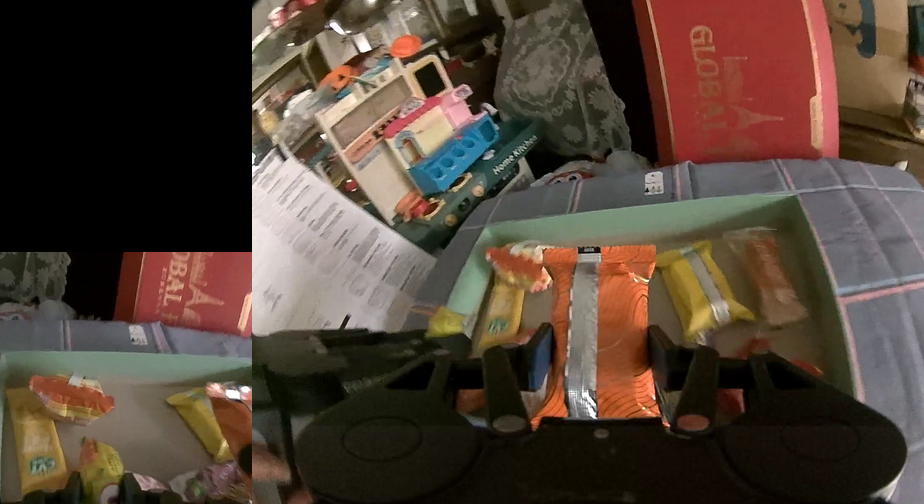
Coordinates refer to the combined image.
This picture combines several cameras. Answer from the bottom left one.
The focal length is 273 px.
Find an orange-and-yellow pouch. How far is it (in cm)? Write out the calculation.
Position in the image: (72, 400)
Edge pixels: (34, 393), (114, 405)
Size in the image = sqrt((114 - 34)^2 + (405 - 393)^2) = 81 px
Real size: about 8.0 cm
Depth = focal length * real size / size in the image = 273 * 8.0 / 81 = 27.0 cm
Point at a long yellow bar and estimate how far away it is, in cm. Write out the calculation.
Position in the image: (39, 449)
Edge pixels: (14, 442), (57, 435)
Size in the image = sqrt((57 - 14)^2 + (442 - 435)^2) = 44 px
Real size: about 4.8 cm
Depth = focal length * real size / size in the image = 273 * 4.8 / 44 = 29.8 cm
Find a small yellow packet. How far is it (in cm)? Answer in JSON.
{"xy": [102, 471], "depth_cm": 13.8}
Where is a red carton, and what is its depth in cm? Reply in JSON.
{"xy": [197, 262], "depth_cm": 48.9}
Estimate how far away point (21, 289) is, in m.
0.823
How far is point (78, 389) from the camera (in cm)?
26.4
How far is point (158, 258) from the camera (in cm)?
48.8
